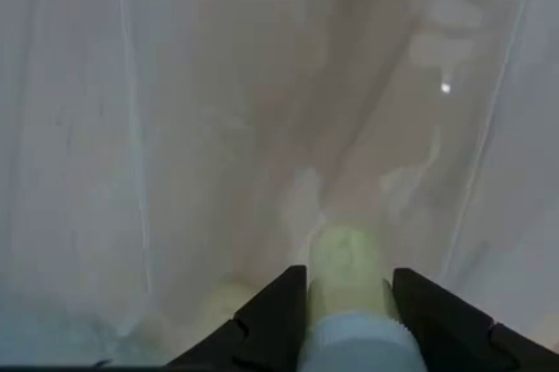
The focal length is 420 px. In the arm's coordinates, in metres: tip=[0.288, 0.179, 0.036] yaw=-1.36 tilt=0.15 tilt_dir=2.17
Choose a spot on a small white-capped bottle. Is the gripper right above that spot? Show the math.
Small white-capped bottle: at (359, 358)
Spot straight below the gripper: (358, 292)
Gap right in the image ≈ 0.002 m
Gap up in the image ≈ 0.010 m, ignoring height (the point only appears below the landing spot because of the viewpoint)
Image right, in the arm's axes = (cos(yaw), sin(yaw)) = (cos(-1.36), sin(-1.36)) = (0.209, -0.978)
Image up, in the arm's axes = (-sin(yaw), cos(yaw)) = (0.978, 0.209)
Move = gap right * image right + gap up * image up = 0.002 * (0.209, -0.978) + 0.010 * (0.978, 0.209) = (0.010, 0.000) m
New position = tip + move = (0.288, 0.179) + (0.010, 0.000) = (0.298, 0.179) m
Distance to move = sqrt(0.010^2 + 0.000^2) = 0.010 m
Lined up (within 0.02 m)? 0.010 < 0.02, so yes
